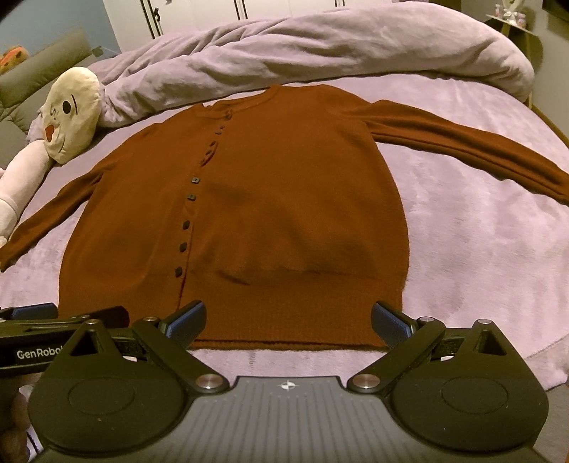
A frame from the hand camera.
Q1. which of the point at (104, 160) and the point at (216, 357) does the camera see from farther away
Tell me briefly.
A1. Probably the point at (104, 160).

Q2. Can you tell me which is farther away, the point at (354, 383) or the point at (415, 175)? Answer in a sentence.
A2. The point at (415, 175), it's more distant.

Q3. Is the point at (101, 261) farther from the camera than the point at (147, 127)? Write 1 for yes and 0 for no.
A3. 0

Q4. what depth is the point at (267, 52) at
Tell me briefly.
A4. 50.6 cm, roughly.

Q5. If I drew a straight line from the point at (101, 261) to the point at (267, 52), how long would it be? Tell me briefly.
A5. Just about 55.3 cm.

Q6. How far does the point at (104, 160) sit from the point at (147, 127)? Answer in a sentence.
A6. It comes to 12.3 cm.

